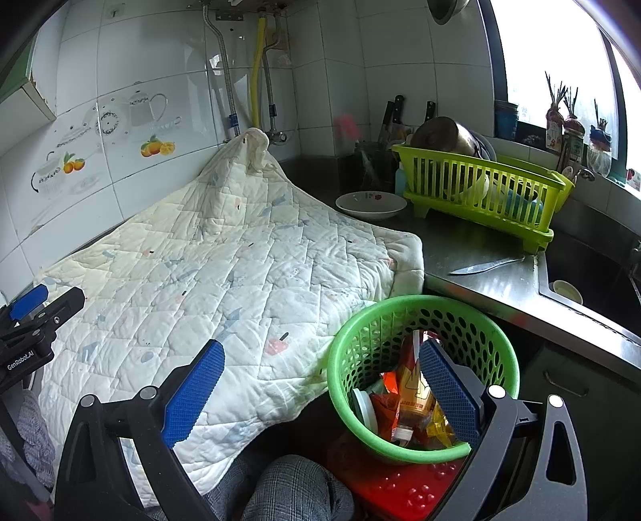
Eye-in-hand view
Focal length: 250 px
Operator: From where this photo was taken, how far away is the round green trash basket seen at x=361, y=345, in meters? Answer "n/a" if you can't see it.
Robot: approximately 0.385 m
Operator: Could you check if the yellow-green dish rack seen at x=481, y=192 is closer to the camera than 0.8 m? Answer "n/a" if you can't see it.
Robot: yes
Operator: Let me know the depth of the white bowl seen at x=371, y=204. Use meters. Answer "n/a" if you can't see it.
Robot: approximately 0.654 m
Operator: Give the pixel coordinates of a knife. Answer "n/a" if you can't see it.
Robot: x=485, y=267
